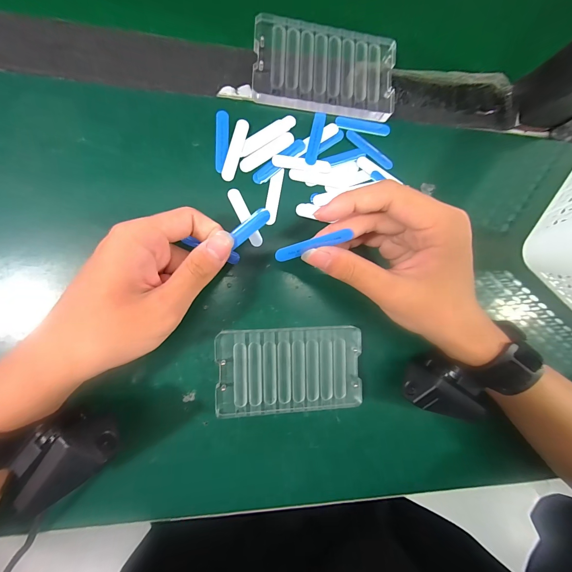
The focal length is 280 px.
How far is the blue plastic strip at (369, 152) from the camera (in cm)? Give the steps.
Edge pixels: (346, 131), (391, 168)
Actual size ~ 5.2 cm
Size in pixels = sqrt((391 - 346)**2 + (168 - 131)**2) = 58 px
Distance from the camera = focal length * actual size / size in pixels = 280 * 5.2 / 58 = 25.1 cm
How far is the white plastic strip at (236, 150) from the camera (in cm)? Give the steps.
Edge pixels: (244, 119), (226, 181)
Actual size ~ 5.3 cm
Size in pixels = sqrt((244 - 226)**2 + (181 - 119)**2) = 65 px
Distance from the camera = focal length * actual size / size in pixels = 280 * 5.3 / 65 = 22.8 cm
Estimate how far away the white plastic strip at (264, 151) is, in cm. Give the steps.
Edge pixels: (240, 169), (293, 135)
Actual size ~ 5.3 cm
Size in pixels = sqrt((293 - 240)**2 + (169 - 135)**2) = 63 px
Distance from the camera = focal length * actual size / size in pixels = 280 * 5.3 / 63 = 23.6 cm
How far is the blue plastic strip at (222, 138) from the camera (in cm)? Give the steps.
Edge pixels: (221, 110), (220, 173)
Actual size ~ 5.2 cm
Size in pixels = sqrt((221 - 220)**2 + (173 - 110)**2) = 63 px
Distance from the camera = focal length * actual size / size in pixels = 280 * 5.2 / 63 = 23.1 cm
